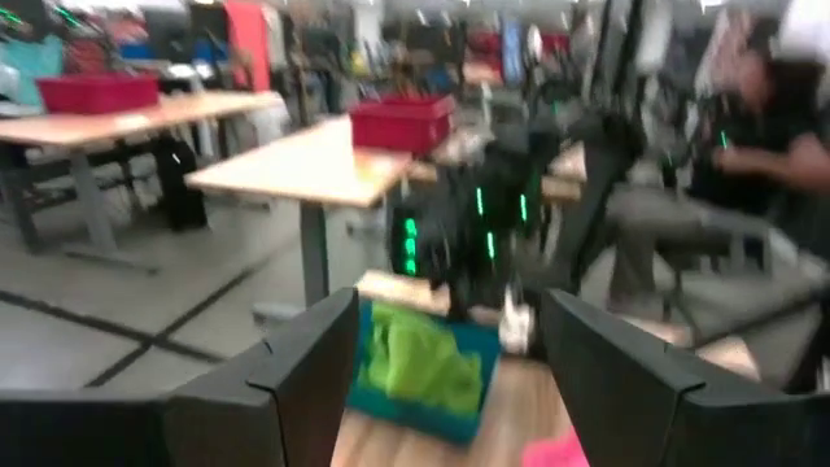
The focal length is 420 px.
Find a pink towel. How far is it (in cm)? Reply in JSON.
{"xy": [558, 446], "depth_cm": 57.1}
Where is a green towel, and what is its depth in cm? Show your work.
Pixel: (416, 367)
Edge pixels: (367, 345), (480, 374)
Size in the image = sqrt((480 - 367)^2 + (374 - 345)^2) = 117 px
Physical size ≈ 17.3 cm
Depth = focal length * physical size / size in the image = 420 * 17.3 / 117 = 62.1 cm
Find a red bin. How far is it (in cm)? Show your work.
Pixel: (91, 95)
Edge pixels: (97, 74), (97, 113)
Size in the image = 113 - 74 = 39 px
Physical size ≈ 23.4 cm
Depth = focal length * physical size / size in the image = 420 * 23.4 / 39 = 252.0 cm
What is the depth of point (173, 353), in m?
1.965
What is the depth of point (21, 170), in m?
2.640
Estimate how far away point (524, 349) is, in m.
0.726
